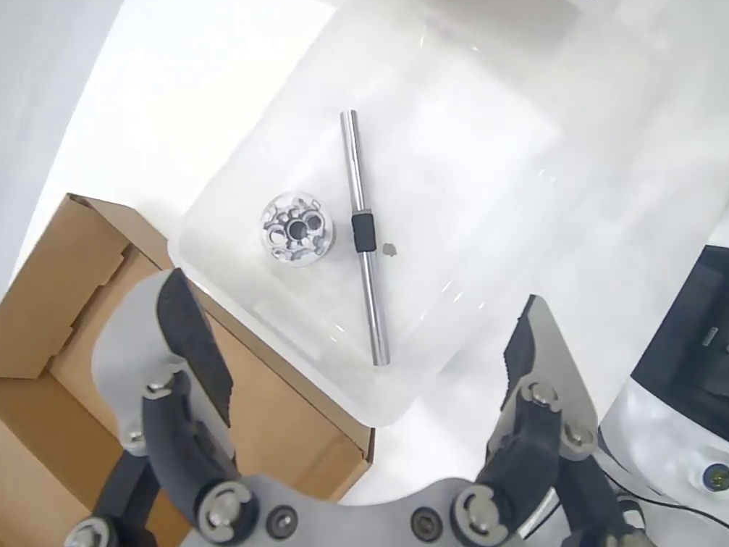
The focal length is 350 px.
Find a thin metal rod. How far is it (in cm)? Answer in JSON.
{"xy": [347, 119], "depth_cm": 29.3}
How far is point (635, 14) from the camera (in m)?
0.266
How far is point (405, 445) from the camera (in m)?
0.321
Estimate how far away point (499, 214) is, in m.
0.295
